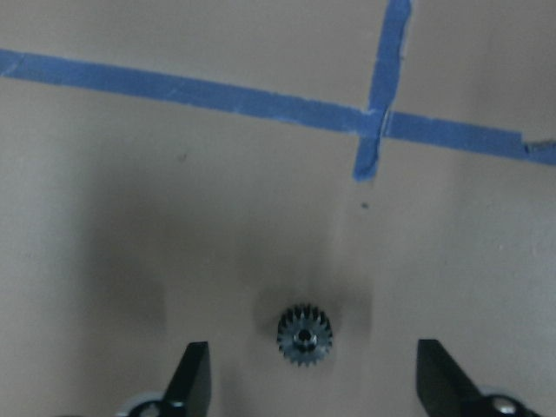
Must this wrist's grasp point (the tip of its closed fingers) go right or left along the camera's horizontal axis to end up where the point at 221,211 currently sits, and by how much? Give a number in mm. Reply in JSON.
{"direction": "left", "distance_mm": 36}

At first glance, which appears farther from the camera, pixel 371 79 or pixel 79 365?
pixel 79 365

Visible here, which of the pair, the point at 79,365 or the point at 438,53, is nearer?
the point at 438,53

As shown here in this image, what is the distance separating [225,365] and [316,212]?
2.98 inches

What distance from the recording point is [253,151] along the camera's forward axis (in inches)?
6.13

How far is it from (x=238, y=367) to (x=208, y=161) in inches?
3.44

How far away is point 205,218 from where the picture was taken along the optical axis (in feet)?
0.526

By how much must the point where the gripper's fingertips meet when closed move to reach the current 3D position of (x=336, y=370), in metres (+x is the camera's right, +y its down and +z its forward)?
(0.011, 0.010, 0.009)

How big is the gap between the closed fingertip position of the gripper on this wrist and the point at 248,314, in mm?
30

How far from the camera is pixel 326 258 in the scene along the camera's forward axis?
162mm

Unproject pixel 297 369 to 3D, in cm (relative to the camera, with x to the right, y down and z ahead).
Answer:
(0.7, 6.7, 17.0)

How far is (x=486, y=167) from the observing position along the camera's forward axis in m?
0.154

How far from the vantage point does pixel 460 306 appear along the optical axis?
0.163 m

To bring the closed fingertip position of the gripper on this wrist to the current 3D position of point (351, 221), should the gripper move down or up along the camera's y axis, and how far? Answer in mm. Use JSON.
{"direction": "up", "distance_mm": 53}

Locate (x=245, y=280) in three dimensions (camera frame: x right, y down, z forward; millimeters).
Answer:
(-14, 28, 164)

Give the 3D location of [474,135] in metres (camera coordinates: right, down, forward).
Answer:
(0.074, -0.028, 0.152)

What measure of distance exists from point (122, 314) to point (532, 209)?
170 millimetres

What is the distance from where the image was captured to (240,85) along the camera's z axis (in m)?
0.152

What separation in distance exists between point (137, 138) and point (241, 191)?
0.045 m

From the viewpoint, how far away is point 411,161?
0.155 m

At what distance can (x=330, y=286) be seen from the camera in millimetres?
163

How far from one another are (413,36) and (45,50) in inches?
5.43

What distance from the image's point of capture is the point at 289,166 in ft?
0.512

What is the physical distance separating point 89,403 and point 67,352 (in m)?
0.025
